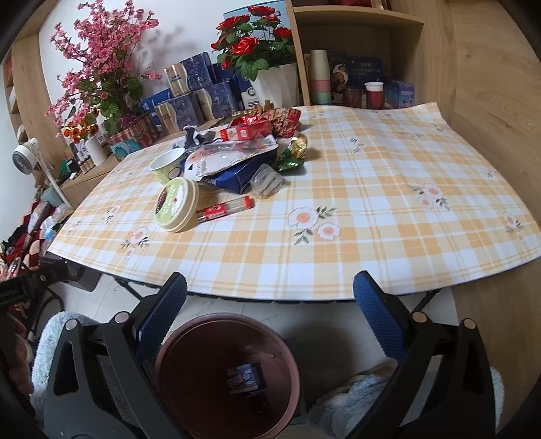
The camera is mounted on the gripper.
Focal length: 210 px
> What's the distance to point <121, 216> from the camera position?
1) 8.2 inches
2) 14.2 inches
2)
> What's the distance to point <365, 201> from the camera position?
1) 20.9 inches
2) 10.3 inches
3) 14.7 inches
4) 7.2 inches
2)
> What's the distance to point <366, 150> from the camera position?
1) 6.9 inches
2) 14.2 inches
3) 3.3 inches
2)
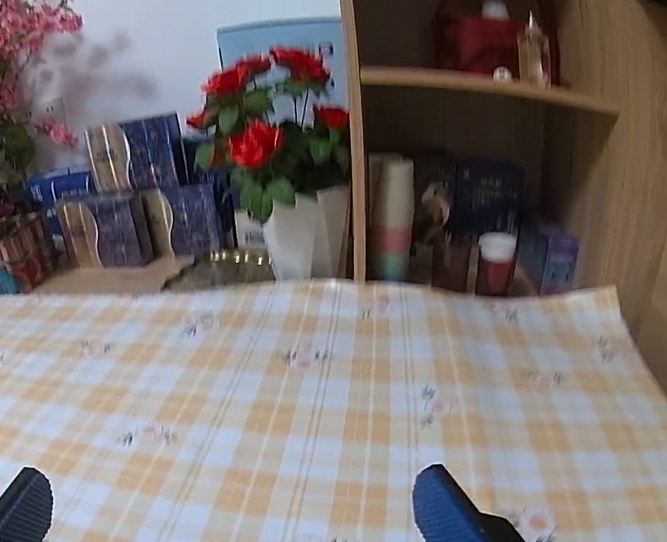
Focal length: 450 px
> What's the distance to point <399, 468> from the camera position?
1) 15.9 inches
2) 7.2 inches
1)
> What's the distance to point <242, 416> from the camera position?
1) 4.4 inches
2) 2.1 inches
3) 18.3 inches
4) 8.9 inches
3)
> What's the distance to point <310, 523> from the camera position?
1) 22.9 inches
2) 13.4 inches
2)
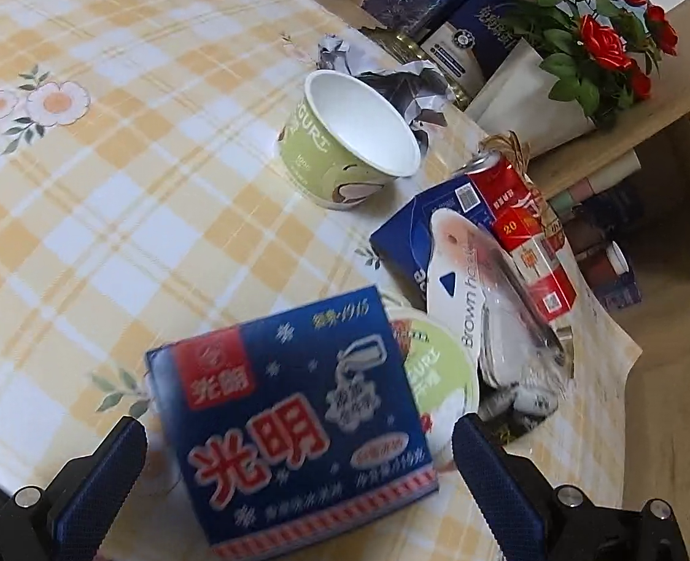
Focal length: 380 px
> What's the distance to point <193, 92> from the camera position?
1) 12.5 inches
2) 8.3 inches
2)
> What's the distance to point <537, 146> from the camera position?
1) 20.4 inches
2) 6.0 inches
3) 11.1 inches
1)
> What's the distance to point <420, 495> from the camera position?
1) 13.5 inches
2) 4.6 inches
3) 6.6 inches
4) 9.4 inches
2)
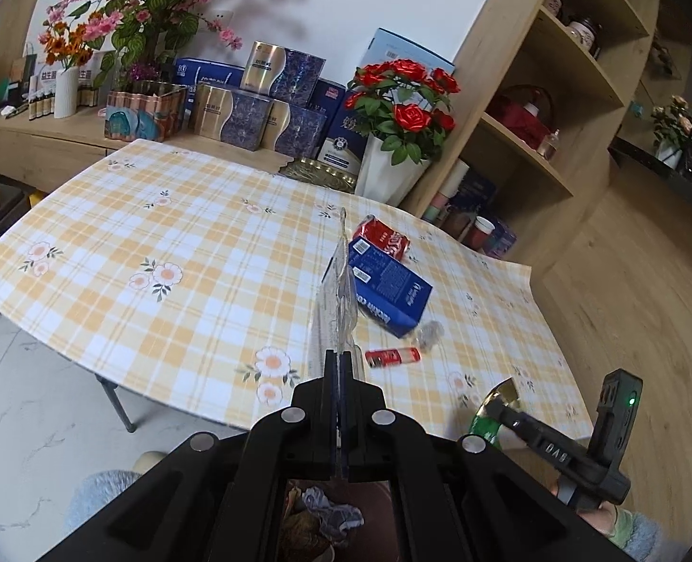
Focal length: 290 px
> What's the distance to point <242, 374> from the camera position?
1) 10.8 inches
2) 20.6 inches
1)
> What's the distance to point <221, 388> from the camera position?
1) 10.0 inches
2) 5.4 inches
1)
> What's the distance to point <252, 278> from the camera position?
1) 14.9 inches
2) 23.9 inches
1)
